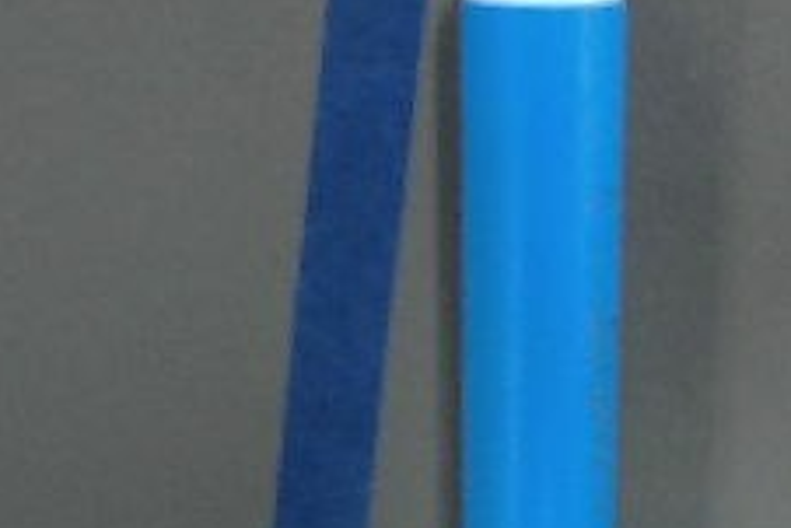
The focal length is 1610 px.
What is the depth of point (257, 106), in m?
0.166
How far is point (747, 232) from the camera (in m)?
0.168
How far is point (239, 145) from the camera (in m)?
0.166
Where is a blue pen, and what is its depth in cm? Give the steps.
Location: (540, 12)
Endpoints: (463, 477), (614, 477)
Apparent size = 614 − 463 = 151 px
Actual size ≈ 1.5 cm
Distance from the camera = focal length × actual size / apparent size = 1610 × 1.5 / 151 = 16.0 cm
